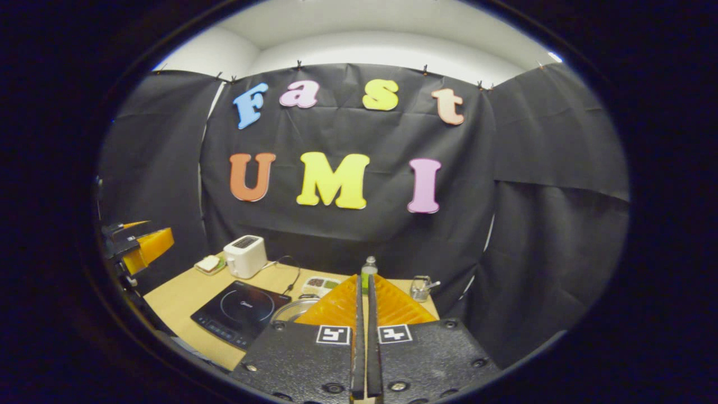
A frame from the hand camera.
Measured in 3D, the distance from the point at [444, 235] to the point at [276, 136] is 109.4 cm.
A string stretched from the point at [284, 278] to the cooktop at [240, 313] would measure 34.1 cm.
Relative to the camera, the cooktop at [240, 313] sits at a depth of 37.2 cm.
The distance between the lens and the point at [327, 136] is 86.3 cm.
Measured from the camera, the white toaster at [245, 256] is 63.2 cm away.
The range from the camera to the small bottle at [368, 270] is 65.2 cm.
